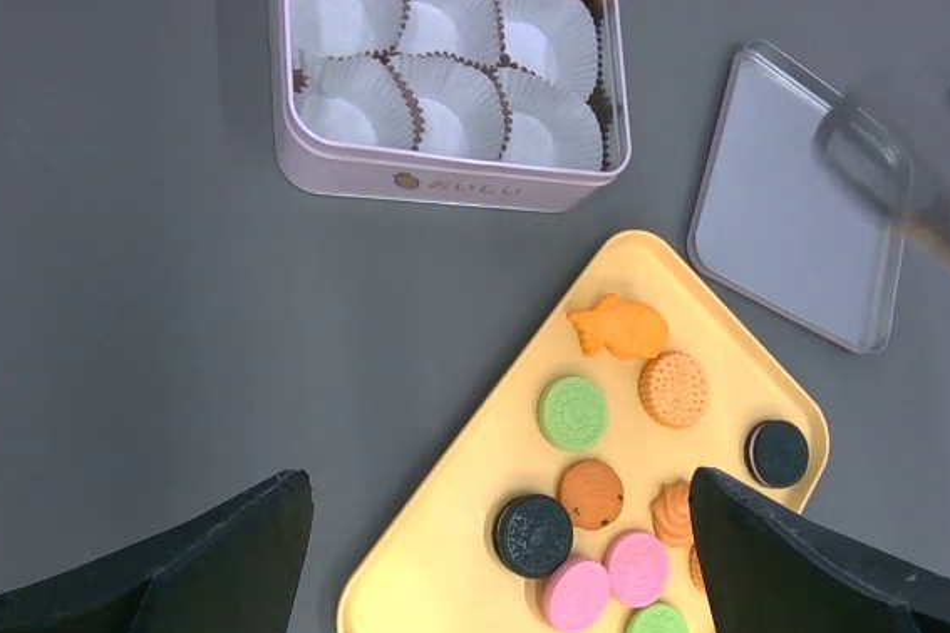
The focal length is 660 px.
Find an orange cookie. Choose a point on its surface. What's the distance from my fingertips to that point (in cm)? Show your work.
Where the fingertips would meet: at (498, 486), depth ~ 14.9 cm
Orange cookie: at (674, 384), depth ~ 40.6 cm
Forward = object depth - fingertip depth = 40.6 - 14.9 = 25.7 cm
Right of the fingertips ~ 11.1 cm
Down from the fingertips ~ -3.0 cm
Distance = sqrt(forward**2 + right**2 + down**2) = sqrt(25.7**2 + 11.1**2 + (-3.0)**2) = 28.2 cm
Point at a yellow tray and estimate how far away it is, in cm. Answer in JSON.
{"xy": [446, 630], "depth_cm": 34.6}
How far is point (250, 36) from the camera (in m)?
0.34
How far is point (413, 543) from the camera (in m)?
0.34
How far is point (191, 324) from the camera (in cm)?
31.2
